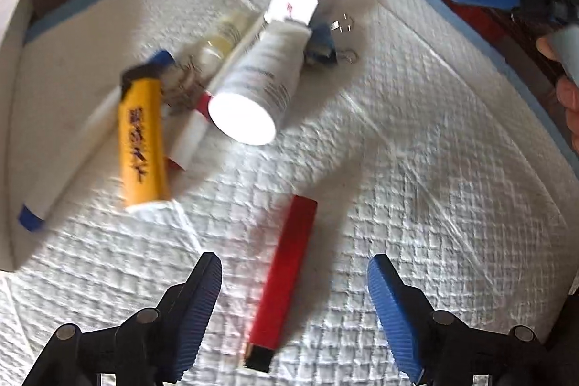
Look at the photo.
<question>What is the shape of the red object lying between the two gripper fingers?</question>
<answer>Long, narrow and straight</answer>
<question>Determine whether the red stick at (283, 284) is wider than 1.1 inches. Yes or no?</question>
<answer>No.</answer>
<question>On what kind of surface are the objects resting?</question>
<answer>The objects are resting on a white, quilted-looking sheet.</answer>
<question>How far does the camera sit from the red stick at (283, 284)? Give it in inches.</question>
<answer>4.7 inches.</answer>
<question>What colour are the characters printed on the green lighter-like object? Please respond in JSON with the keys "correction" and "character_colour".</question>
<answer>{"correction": "The lighter-like object is yellow-orange, not green.", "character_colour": "black"}</answer>
